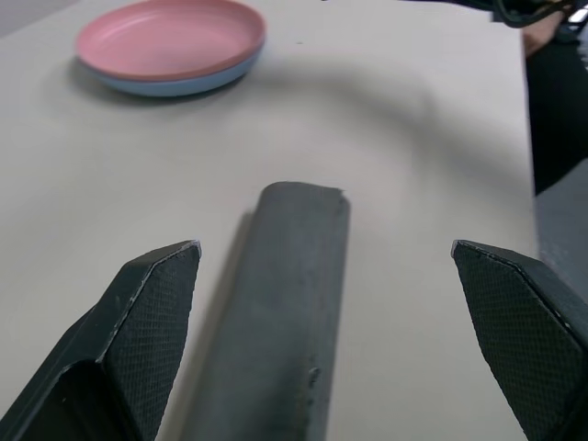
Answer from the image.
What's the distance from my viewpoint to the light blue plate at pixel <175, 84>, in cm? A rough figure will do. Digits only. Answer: 31
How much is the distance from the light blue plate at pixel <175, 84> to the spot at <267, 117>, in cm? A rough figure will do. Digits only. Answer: 8
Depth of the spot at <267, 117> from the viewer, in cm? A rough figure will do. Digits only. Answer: 32
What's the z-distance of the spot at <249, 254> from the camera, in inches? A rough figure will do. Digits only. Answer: 7
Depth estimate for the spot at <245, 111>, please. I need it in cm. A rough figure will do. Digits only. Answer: 32
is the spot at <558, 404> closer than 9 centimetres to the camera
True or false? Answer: true
